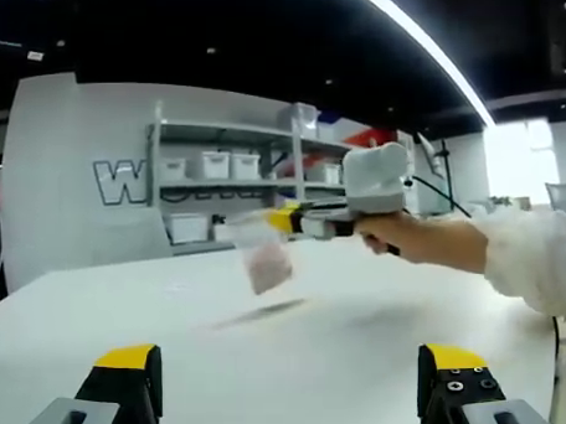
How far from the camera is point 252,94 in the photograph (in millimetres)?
3394

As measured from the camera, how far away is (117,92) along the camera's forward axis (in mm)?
2291

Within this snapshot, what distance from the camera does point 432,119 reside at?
4.661 m

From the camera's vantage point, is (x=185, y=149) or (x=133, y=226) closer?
(x=133, y=226)

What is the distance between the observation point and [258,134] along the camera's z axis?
9.154 ft

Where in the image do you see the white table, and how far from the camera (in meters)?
(261, 420), 0.136 meters

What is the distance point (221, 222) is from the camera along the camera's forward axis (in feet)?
9.663

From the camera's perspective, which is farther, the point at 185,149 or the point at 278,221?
the point at 185,149

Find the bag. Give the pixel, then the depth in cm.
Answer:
(261, 256), 37.9 cm

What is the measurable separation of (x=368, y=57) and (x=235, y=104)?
71.94 inches

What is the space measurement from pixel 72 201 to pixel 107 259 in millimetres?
1472

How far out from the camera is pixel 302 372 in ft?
0.647

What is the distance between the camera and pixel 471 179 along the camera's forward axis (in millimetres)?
4502

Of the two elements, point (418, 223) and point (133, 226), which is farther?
point (133, 226)

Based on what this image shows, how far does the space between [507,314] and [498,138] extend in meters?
5.803

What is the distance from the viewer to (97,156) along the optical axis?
2170 millimetres

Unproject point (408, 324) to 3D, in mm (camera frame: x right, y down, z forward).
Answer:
(150, 131, 267)

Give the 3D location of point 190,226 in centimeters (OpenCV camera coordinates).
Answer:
(-89.6, 12.7, 244.8)

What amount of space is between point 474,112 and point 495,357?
5.706 metres
